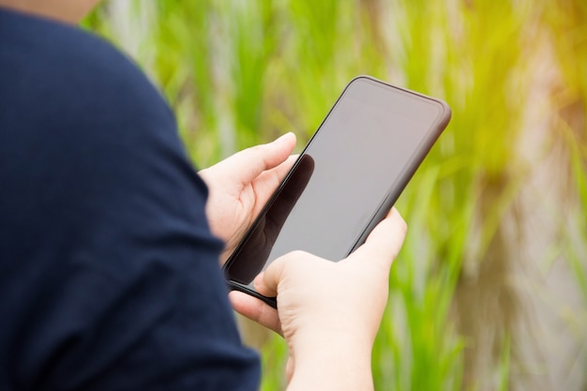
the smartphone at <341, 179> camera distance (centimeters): 64.1
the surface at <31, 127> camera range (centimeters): 39.3
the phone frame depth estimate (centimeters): 61.6
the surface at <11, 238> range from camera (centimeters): 39.3
